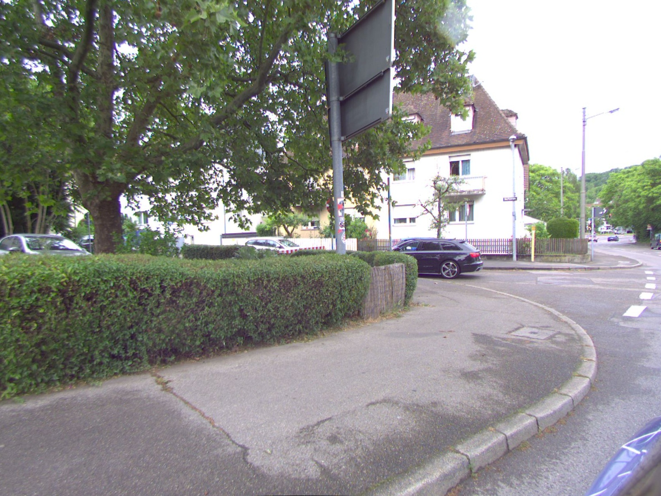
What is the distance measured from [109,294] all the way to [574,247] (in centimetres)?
2278

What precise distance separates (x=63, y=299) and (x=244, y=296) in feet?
5.86

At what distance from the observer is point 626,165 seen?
7442cm

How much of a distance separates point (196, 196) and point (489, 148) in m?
19.9

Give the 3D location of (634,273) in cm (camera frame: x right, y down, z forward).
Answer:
(1183, 97, 1678)

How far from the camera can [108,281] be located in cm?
351

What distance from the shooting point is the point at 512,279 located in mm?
14718

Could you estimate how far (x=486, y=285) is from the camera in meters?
13.2

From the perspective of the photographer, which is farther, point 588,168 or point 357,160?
point 588,168

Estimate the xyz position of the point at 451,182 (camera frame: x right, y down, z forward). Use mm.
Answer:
(6732, -3531, 23345)

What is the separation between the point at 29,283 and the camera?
124 inches

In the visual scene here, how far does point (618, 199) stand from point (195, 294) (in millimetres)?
86878

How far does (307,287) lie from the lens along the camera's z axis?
17.1 feet

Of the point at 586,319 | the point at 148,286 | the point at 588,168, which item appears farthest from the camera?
the point at 588,168

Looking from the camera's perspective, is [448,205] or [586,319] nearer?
[586,319]

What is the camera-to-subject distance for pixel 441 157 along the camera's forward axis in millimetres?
27009

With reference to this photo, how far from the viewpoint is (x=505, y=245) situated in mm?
25684

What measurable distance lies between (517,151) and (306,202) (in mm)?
20043

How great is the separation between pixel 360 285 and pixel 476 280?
9612 millimetres

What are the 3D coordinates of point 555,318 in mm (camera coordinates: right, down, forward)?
(4013, 1211, 7617)

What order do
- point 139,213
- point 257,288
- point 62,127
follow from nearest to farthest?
point 257,288
point 62,127
point 139,213

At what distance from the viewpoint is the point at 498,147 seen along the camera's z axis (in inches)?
1004

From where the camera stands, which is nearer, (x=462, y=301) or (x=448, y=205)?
(x=462, y=301)
